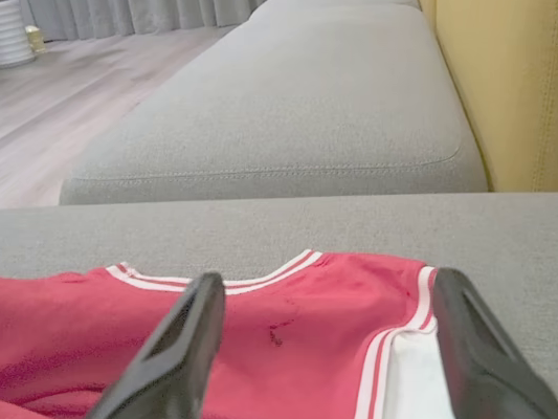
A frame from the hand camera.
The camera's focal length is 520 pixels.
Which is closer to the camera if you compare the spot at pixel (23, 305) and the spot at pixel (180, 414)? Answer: the spot at pixel (180, 414)
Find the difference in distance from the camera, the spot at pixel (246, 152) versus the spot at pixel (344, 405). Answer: 420mm
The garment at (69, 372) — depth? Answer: 243mm
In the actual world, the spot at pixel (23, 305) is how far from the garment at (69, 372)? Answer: 37mm
